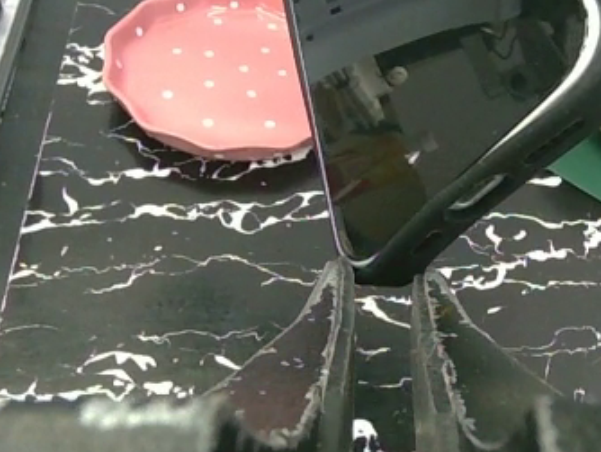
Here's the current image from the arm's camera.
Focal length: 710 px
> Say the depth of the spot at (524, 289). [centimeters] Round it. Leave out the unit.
45
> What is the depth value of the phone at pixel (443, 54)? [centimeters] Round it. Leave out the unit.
13
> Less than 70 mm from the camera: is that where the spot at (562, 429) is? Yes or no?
Yes
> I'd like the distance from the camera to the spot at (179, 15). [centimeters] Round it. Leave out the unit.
59
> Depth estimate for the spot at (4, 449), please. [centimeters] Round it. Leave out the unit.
4
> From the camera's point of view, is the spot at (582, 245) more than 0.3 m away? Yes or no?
Yes
